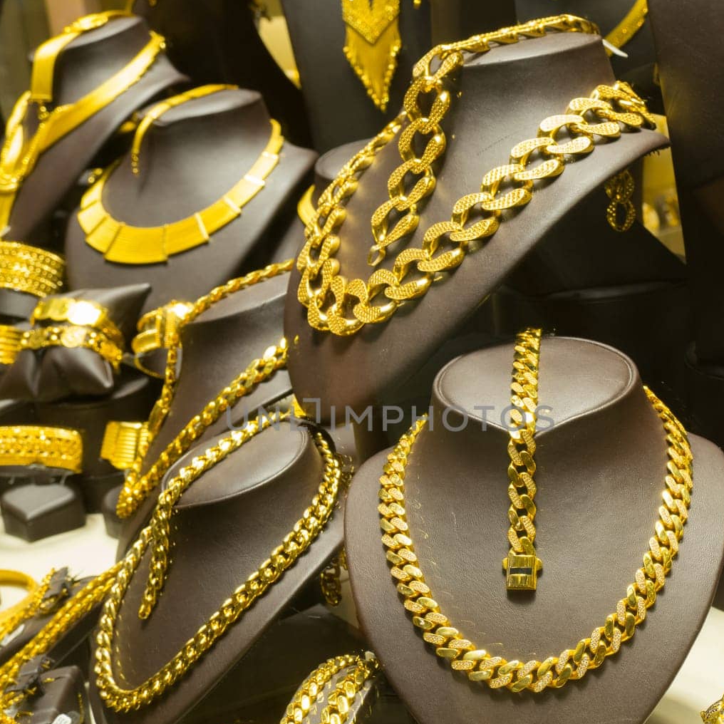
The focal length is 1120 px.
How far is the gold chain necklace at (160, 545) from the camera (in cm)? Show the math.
Edges: (94, 682), (331, 446)
True span ≈ 28.5 cm
Span in pixels = √((331 − 94)² + (682 − 446)²) = 334 px
Depth = focal length × true span ÷ span in pixels = 1120 × 28.5 ÷ 334 = 95.6 cm
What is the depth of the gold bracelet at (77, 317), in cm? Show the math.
Edges: (31, 315), (123, 335)
True span ≈ 12.0 cm
Span in pixels = √((123 − 31)² + (335 − 315)²) = 94 px
Depth = focal length × true span ÷ span in pixels = 1120 × 12.0 ÷ 94 = 143.0 cm
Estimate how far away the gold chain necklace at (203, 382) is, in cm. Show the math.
Edges: (290, 262), (123, 535)
True span ≈ 33.7 cm
Span in pixels = √((290 − 123)² + (535 − 262)²) = 320 px
Depth = focal length × true span ÷ span in pixels = 1120 × 33.7 ÷ 320 = 118.0 cm
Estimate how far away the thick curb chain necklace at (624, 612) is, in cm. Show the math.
Edges: (377, 513), (689, 513)
True span ≈ 21.7 cm
Span in pixels = 689 − 377 = 312 px
Depth = focal length × true span ÷ span in pixels = 1120 × 21.7 ÷ 312 = 77.9 cm
